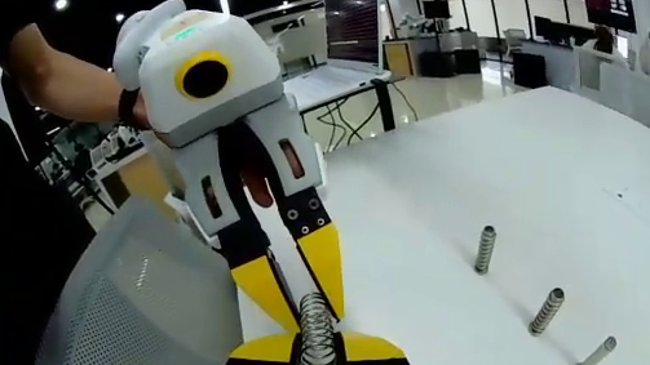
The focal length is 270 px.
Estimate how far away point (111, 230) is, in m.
0.240
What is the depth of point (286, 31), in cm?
474.1
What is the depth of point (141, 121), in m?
0.206
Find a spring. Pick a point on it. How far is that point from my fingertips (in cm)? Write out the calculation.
Where the fingertips would meet: pixel (322, 339), depth ≈ 12.5 cm
Spring: pixel (318, 351), depth ≈ 11.0 cm
Forward = object depth - fingertip depth = 11.0 - 12.5 = -1.5 cm
Right of the fingertips ≈ -0.2 cm
Down from the fingertips ≈ -0.1 cm
Distance = √(forward² + right² + down²) = √((-1.5)² + (-0.2)² + (-0.1)²) = 1.5 cm
